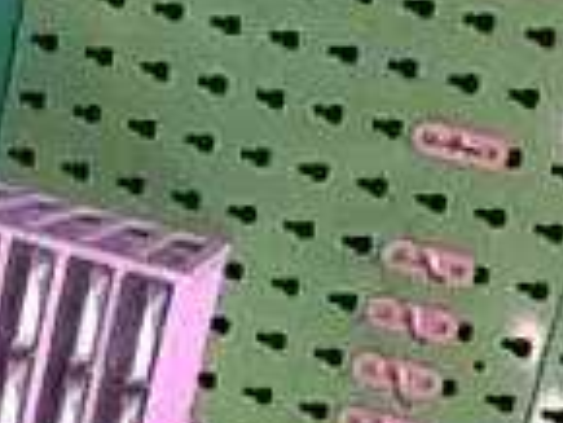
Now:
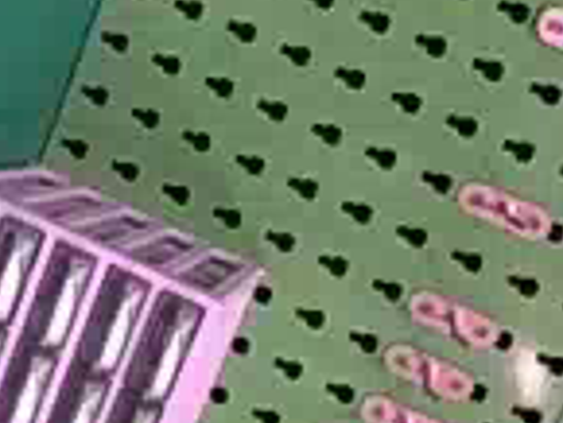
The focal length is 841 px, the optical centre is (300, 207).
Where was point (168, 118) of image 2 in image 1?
[110, 110]
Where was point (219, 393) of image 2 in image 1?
[207, 378]
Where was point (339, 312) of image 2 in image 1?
[313, 275]
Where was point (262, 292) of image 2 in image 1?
[233, 269]
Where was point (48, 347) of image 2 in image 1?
[21, 350]
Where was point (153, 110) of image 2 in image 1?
[93, 105]
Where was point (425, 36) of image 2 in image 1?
out of view
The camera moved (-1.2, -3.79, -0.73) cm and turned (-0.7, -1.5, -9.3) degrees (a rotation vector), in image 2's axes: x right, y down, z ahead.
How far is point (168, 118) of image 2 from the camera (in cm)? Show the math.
Same point in image 1: (110, 110)
Lens distortion: small
Corrected for the turn = (110, 110) rotated by (0.7, 1.5, 9.3) degrees = (152, 73)
Disparity in y = 73 - 118 = -45 px
Pixels from centre = 73 - 207 = -134 px
Depth = (focal length * move down - pixels from centre * move ahead) / disparity = (841 * (-3.79) - (-134) * (-0.73)) / (-45) = (-3187.39 - 97.82) / (-45) = -3285.21 / (-45) = 73.0 cm
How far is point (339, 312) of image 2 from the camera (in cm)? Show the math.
Same point in image 1: (313, 275)
Lens distortion: small
Corrected for the turn = (313, 275) rotated by (0.7, 1.5, 9.3) degrees = (325, 268)
Disparity in y = 268 - 312 = -44 px
Pixels from centre = 268 - 207 = 61 px
Depth = (focal length * move down - pixels from centre * move ahead) / disparity = (841 * (-3.79) - 61 * (-0.73)) / (-44) = (-3187.39 - (-44.53)) / (-44) = -3142.86 / (-44) = 71.4 cm
